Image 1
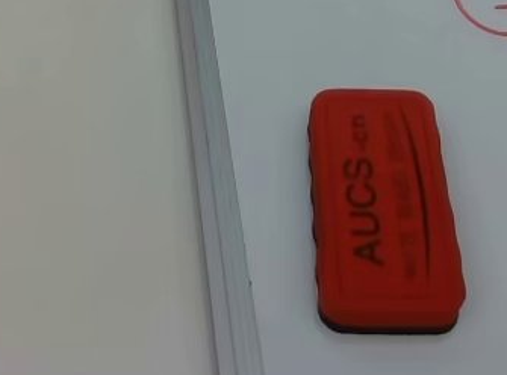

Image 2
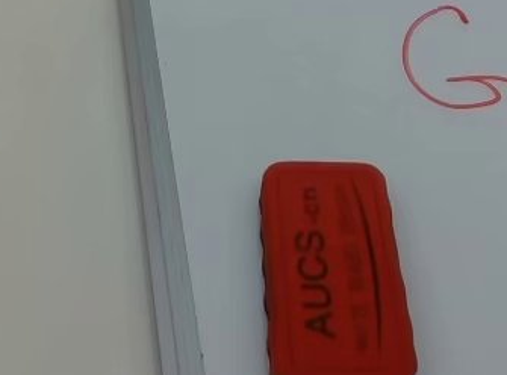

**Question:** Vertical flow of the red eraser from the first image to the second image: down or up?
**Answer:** down

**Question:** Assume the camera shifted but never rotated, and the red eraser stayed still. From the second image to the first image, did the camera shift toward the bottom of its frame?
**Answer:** yes

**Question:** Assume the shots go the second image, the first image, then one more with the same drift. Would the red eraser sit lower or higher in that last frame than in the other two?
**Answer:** higher

